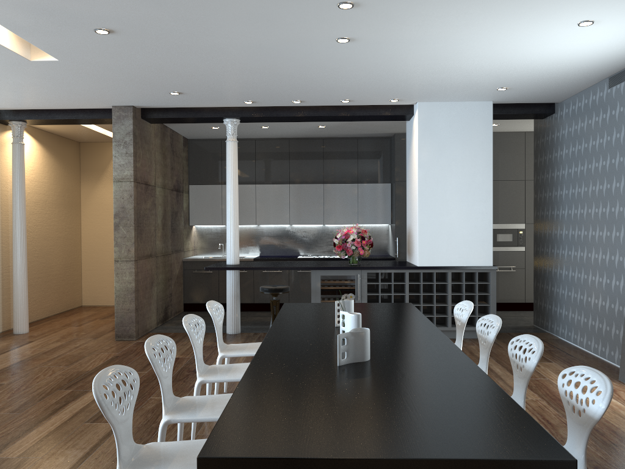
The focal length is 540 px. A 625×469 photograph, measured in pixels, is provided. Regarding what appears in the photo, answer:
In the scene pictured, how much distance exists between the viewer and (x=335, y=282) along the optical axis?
22.7 feet

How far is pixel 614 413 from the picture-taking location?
417cm

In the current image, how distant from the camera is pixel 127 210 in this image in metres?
6.91

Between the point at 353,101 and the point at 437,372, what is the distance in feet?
15.3

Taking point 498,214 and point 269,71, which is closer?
point 269,71

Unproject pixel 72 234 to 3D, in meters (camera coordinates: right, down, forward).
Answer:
(-4.24, 0.01, 9.56)

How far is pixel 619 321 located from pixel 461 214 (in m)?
2.13

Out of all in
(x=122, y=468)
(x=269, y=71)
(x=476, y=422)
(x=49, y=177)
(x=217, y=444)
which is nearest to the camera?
(x=217, y=444)

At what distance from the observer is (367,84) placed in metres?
5.92

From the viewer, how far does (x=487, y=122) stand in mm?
6765

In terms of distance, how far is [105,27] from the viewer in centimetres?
416

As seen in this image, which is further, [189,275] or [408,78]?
[189,275]

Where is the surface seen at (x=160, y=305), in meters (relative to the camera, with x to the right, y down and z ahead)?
(-2.23, 1.05, 7.97)

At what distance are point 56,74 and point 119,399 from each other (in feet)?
10.7

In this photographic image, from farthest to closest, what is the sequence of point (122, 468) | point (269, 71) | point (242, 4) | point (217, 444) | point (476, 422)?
point (269, 71) → point (242, 4) → point (122, 468) → point (476, 422) → point (217, 444)

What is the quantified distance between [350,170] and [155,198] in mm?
3438

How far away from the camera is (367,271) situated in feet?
22.6

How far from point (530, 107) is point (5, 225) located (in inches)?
288

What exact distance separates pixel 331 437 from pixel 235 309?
5553 mm

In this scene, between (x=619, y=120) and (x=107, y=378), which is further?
(x=619, y=120)

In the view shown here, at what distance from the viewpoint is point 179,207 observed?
8979 millimetres

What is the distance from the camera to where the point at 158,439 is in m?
2.89

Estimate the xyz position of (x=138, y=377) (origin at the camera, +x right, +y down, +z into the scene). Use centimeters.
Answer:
(-83, 68, 258)
